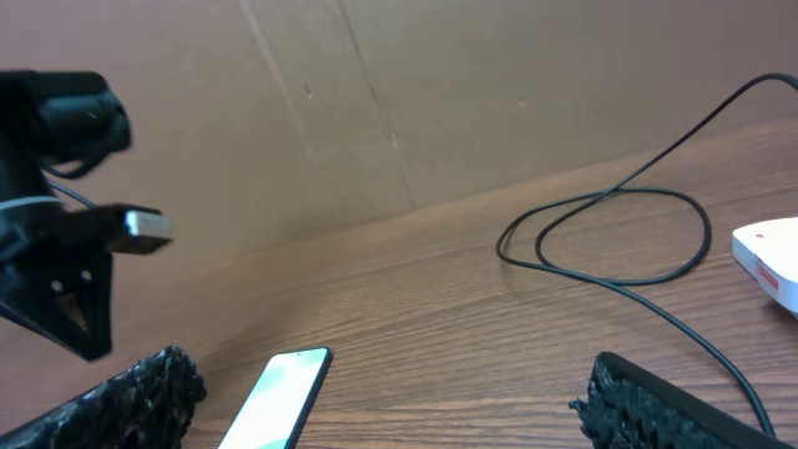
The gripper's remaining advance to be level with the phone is 180 millimetres.
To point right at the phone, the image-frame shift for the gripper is down.
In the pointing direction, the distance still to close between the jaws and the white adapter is 195 millimetres.
